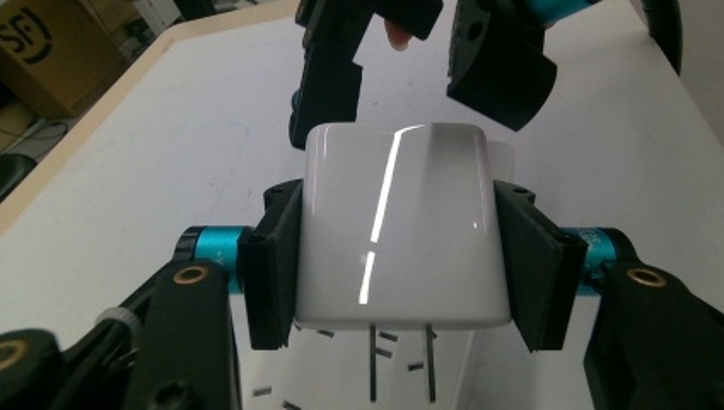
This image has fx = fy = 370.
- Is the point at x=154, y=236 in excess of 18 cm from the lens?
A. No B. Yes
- B. Yes
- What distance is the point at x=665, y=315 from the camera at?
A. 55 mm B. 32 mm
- A. 55 mm
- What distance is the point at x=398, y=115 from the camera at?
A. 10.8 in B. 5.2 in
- A. 10.8 in
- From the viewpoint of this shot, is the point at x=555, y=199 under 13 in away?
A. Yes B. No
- A. Yes
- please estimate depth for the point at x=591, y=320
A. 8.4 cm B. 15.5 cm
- B. 15.5 cm
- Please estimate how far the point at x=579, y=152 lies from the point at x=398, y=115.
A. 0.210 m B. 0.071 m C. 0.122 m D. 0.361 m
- C. 0.122 m
